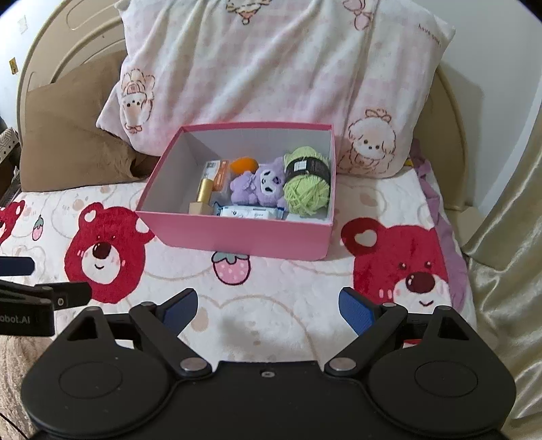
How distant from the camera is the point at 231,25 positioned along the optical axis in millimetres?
320

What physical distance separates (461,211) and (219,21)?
34.97 inches

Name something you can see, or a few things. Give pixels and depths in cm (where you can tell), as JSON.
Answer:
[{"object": "gold curtain", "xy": [507, 254]}, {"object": "headboard", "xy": [67, 44]}, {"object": "pink pillow", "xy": [271, 68], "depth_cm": 36.9}]

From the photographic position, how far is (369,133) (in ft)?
1.318

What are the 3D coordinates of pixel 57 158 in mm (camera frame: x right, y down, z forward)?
(-582, -212, 493)

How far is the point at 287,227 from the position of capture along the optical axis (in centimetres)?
31.2

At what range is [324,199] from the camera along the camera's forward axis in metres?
0.390

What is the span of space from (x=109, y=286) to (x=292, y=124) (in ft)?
1.415

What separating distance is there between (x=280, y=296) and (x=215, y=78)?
394 millimetres

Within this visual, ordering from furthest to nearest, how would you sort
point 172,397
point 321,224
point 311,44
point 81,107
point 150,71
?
point 81,107 → point 150,71 → point 311,44 → point 321,224 → point 172,397

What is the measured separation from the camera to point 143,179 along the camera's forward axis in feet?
1.699

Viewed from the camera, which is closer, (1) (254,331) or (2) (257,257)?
(1) (254,331)

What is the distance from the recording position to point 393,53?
302 mm

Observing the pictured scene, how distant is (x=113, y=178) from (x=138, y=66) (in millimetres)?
264

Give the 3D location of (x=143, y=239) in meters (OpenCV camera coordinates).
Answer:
(-0.235, 0.010, 0.436)

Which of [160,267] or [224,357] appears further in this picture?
[160,267]

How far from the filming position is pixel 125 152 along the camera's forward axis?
47.3 centimetres

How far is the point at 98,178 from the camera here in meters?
0.505
